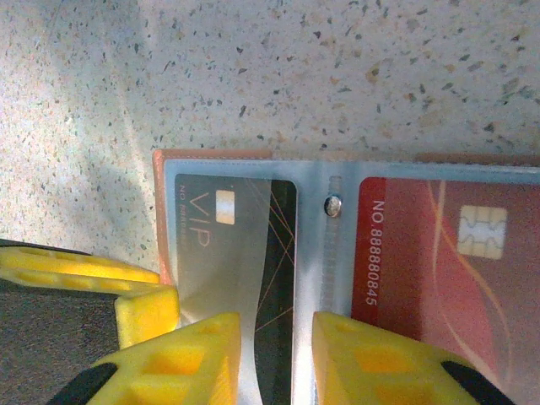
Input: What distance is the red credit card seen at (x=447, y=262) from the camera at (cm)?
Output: 7.7 centimeters.
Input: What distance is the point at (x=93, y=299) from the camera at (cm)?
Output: 9.5 centimeters.
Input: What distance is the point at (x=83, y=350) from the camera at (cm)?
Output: 9.4 centimeters.
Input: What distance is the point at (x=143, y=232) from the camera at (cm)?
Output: 15.5 centimeters.
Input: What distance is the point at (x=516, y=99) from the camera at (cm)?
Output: 7.5 centimeters.
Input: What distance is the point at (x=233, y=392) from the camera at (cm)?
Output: 7.9 centimeters.
